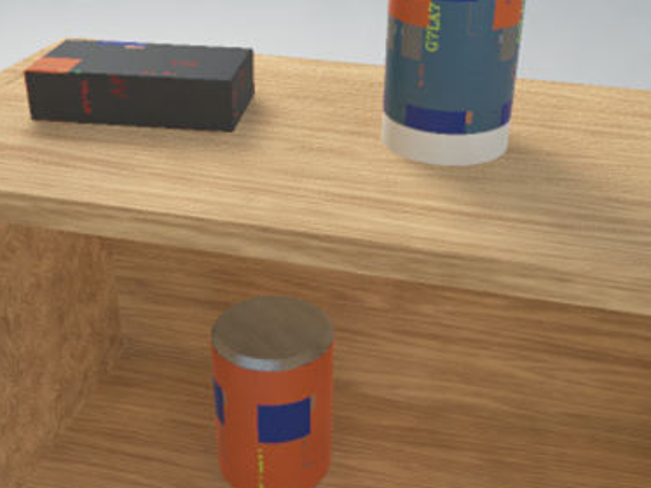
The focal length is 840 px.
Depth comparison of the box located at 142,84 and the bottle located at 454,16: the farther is the box.
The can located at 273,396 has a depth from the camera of 19.1 inches.
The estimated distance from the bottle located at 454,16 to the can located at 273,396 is 9.7 inches.
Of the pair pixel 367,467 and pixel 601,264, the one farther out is pixel 367,467.
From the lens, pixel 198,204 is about 13.4 inches away.
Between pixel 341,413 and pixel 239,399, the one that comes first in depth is pixel 239,399.
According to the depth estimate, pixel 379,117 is 16.8 inches from the camera.
